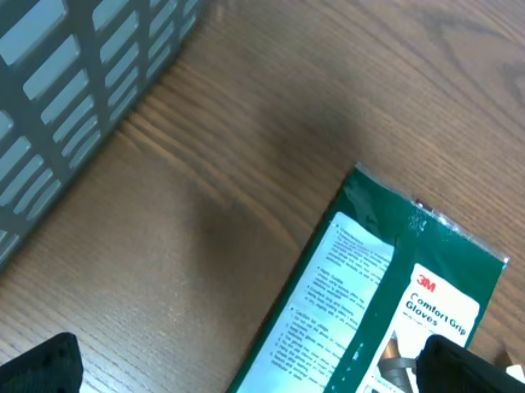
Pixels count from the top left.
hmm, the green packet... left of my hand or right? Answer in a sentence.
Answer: With respect to the fingers, the green packet is located on the right.
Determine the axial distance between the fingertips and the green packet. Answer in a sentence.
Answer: The green packet lies ahead of the gripper tips, along the gripper axis, by 163 millimeters.
